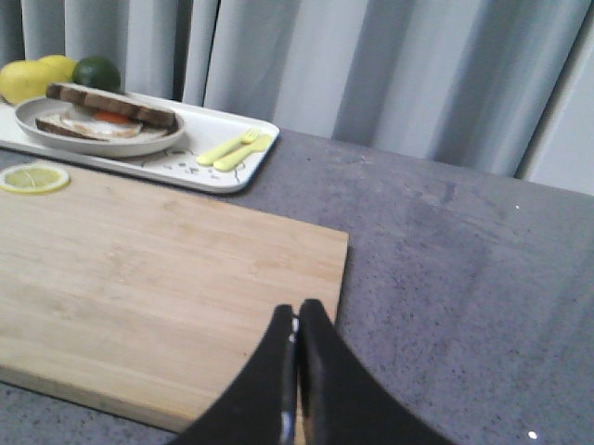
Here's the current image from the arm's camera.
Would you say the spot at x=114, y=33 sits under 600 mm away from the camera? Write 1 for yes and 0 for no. 0
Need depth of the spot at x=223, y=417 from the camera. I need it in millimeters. 68 mm.
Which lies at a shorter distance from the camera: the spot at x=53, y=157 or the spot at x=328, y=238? The spot at x=328, y=238.
